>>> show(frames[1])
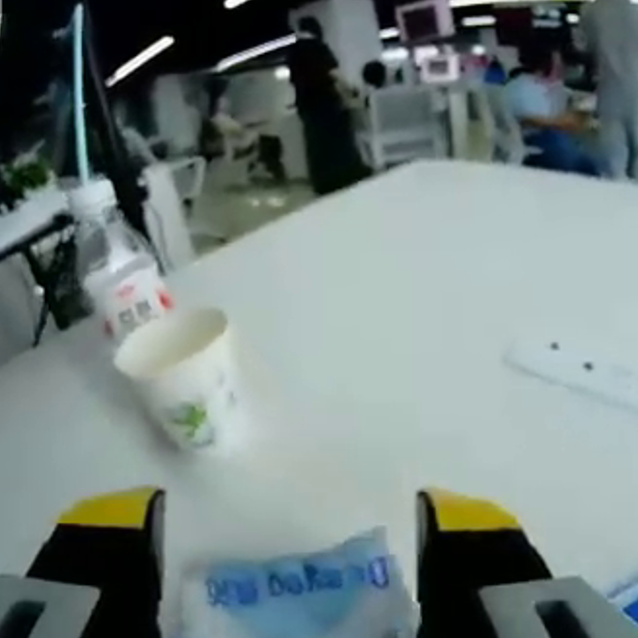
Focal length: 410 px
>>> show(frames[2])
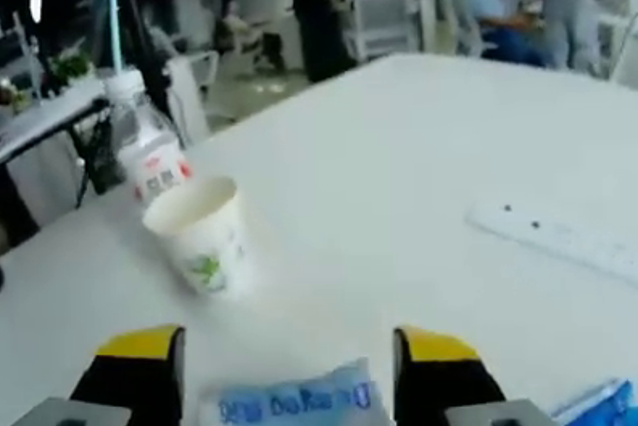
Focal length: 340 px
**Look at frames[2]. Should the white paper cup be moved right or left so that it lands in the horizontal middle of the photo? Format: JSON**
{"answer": "right"}

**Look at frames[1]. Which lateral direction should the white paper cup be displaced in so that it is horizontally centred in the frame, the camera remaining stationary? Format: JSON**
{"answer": "right"}

